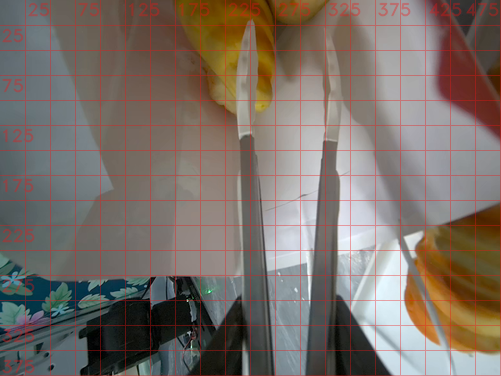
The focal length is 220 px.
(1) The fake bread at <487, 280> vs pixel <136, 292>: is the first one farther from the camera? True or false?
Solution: False
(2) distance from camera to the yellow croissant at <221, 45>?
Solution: About 14.4 cm
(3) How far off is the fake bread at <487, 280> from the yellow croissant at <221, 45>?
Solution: About 18.5 cm
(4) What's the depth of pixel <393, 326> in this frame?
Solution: About 14.0 cm
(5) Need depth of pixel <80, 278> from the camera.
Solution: About 13.8 cm
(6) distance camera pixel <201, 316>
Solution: About 42.1 cm
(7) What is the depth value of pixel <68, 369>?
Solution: About 34.1 cm
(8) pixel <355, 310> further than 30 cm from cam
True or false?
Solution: False
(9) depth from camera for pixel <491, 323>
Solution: About 8.0 cm
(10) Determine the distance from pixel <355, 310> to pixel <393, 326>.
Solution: About 2.6 cm
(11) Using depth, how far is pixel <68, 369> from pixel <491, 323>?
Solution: About 45.9 cm
